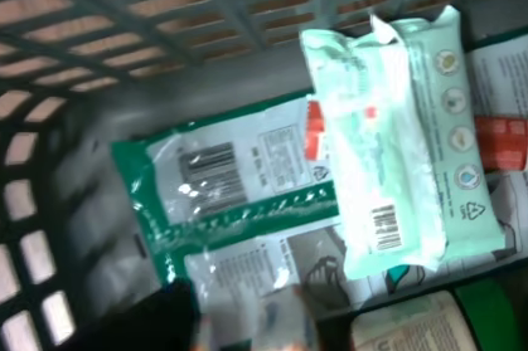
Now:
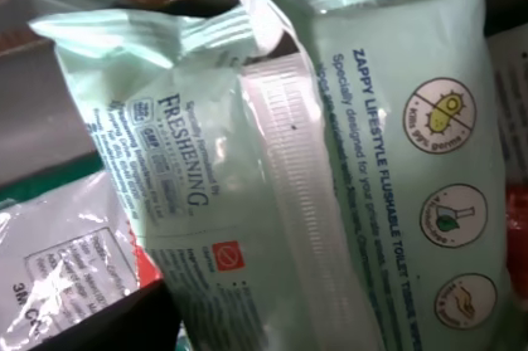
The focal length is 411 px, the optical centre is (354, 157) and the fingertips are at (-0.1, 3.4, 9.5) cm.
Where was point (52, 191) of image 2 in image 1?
[270, 108]
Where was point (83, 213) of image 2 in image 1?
[285, 117]
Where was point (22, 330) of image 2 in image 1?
[252, 169]
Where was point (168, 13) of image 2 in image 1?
[343, 34]
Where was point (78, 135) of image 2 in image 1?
[284, 85]
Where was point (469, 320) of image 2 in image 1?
[462, 147]
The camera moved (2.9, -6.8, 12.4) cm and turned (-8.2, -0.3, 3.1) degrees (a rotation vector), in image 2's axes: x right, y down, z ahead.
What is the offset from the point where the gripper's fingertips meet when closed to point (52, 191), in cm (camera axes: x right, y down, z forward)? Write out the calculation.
Match in image 1: (270, 108)
Lens distortion: small
Without the rotation = (270, 108) rotated by (8.2, 0.3, -3.1) degrees = (266, 52)
Shift in x = 266 - 52 = 214 px
Pixels from centre = 266 - 354 = -88 px
Depth = (focal length × move right - pixels from centre × move ahead) / shift = (411 × 2.9 - (-88) × 12.4) / 214 = (1191.9 - (-1091.2)) / 214 = 2283.1 / 214 = 10.7 cm
Right of the camera = (x - centre x) × depth / focal length = (52 - 354) × 10.7 / 411 = -7.9 cm
Down from the camera = (y - centre y) × depth / focal length = (191 - 157) × 10.7 / 411 = 0.9 cm
Offset = (right, down, depth) - fingertips = (-7.9, 0.9, 10.7) - (-0.1, 3.4, 9.5) = (-7.8, -2.5, 1.2) cm
Would the fingertips close on that exact spot? no
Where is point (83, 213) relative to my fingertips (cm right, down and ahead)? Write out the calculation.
Match in image 1: (285, 117)
Lens distortion: small
Without the rotation = (285, 117) rotated by (8.2, 0.3, -3.1) degrees = (282, 60)
Shift in x = 282 - 83 = 199 px
Pixels from centre = 282 - 354 = -72 px
Depth = (focal length × move right - pixels from centre × move ahead) / shift = (411 × 2.9 - (-72) × 12.4) / 199 = (1191.9 - (-892.8)) / 199 = 2084.7 / 199 = 10.5 cm
Right of the camera = (x - centre x) × depth / focal length = (83 - 354) × 10.5 / 411 = -6.9 cm
Down from the camera = (y - centre y) × depth / focal length = (213 - 157) × 10.5 / 411 = 1.4 cm
Offset = (right, down, depth) - fingertips = (-6.9, 1.4, 10.5) - (-0.1, 3.4, 9.5) = (-6.8, -2.0, 1.0) cm
Would the fingertips close on that exact spot? no
